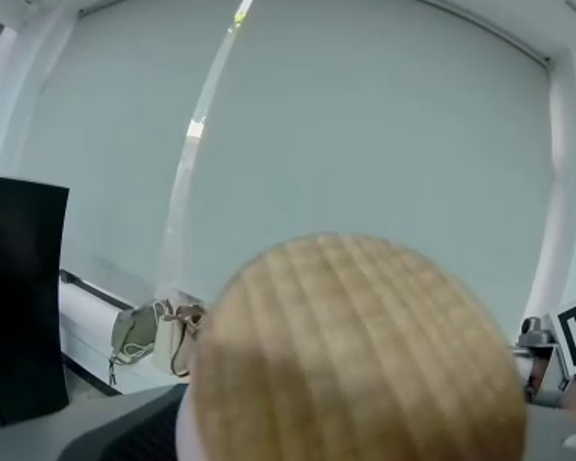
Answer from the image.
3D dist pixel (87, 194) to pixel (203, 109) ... 87 centimeters
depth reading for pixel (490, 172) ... 87 centimeters
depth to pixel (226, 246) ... 103 centimeters
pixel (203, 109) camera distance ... 106 centimeters
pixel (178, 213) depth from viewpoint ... 106 centimeters
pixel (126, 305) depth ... 113 centimeters
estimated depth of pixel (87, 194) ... 114 centimeters
